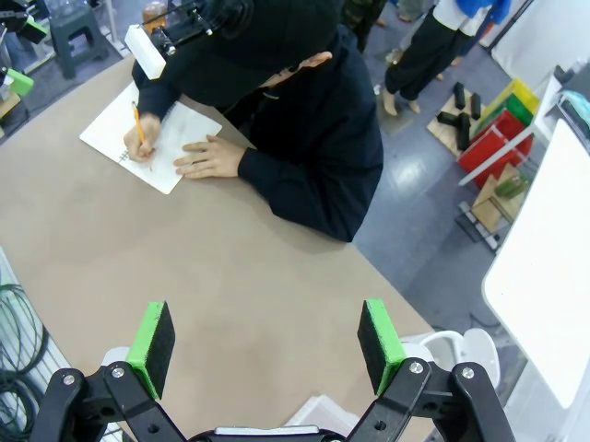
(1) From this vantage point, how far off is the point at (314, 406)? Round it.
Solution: The depth is 52 cm.
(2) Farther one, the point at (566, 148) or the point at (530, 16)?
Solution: It's the point at (530, 16).
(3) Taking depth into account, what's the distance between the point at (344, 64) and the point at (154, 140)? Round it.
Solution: Roughly 41 cm.
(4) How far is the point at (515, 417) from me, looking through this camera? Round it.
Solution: Its depth is about 136 cm.
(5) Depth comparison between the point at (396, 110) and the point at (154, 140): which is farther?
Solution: Looks like the point at (396, 110).
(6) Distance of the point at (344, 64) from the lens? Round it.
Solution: I'd say 56 cm.
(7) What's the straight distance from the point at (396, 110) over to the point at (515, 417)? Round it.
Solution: I get 209 cm.
